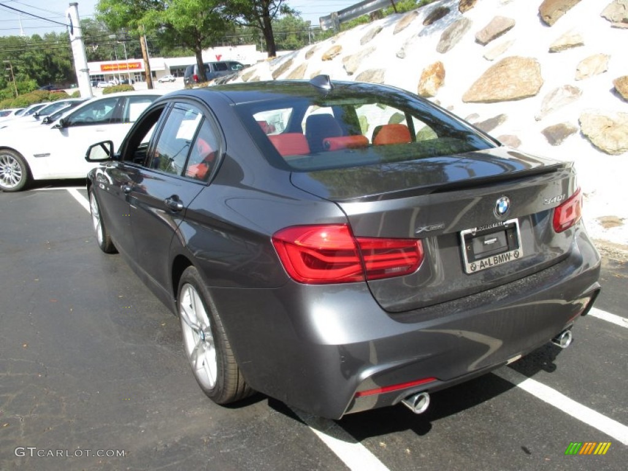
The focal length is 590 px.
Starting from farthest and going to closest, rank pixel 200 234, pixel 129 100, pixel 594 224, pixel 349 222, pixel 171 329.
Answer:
1. pixel 129 100
2. pixel 594 224
3. pixel 171 329
4. pixel 200 234
5. pixel 349 222

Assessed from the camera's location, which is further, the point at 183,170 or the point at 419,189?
the point at 183,170

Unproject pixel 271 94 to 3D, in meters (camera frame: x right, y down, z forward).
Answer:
(-0.25, -0.85, 3.56)

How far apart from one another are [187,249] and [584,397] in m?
2.24

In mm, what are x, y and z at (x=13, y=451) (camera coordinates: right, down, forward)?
(-1455, 1046, 2865)

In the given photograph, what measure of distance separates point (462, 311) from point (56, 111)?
1461 cm

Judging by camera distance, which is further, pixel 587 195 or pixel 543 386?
pixel 587 195

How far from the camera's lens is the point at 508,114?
26.0 ft

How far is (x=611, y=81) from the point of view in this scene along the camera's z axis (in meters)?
7.20

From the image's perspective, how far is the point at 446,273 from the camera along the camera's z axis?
250cm

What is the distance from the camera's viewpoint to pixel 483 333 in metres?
2.51

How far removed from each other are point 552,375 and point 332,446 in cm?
141

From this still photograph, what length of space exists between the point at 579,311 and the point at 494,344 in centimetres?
70

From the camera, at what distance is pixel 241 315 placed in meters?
2.68

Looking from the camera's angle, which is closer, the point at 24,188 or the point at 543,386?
the point at 543,386

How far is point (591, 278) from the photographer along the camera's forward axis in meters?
2.95

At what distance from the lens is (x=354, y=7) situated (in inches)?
605

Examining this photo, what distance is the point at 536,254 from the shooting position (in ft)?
9.20

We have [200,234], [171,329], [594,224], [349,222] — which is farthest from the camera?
[594,224]

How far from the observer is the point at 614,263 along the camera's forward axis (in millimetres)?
5043

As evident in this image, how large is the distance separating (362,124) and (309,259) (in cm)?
141

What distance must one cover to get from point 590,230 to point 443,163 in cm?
358

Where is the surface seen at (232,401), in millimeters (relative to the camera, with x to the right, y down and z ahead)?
(-420, 852, 3041)
